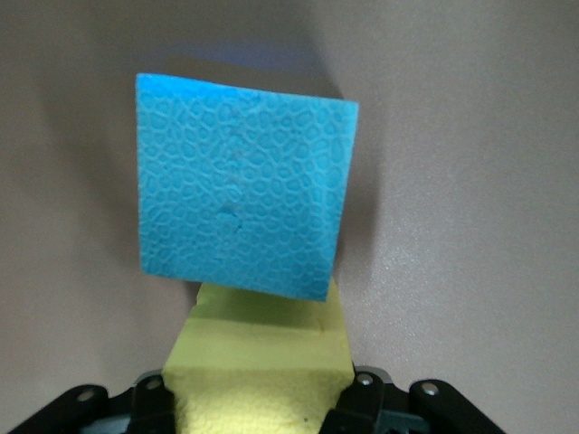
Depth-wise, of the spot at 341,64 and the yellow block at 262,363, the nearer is the yellow block at 262,363.
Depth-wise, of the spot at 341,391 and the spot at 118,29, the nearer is the spot at 341,391.
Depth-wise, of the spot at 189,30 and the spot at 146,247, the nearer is the spot at 146,247.
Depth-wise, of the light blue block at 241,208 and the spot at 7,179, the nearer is the light blue block at 241,208.
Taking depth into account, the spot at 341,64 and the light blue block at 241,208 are 8 centimeters apart.
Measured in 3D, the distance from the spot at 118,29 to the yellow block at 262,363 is 15 centimeters.
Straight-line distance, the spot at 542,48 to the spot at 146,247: 16 centimeters.
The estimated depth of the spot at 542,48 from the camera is 14 centimeters.
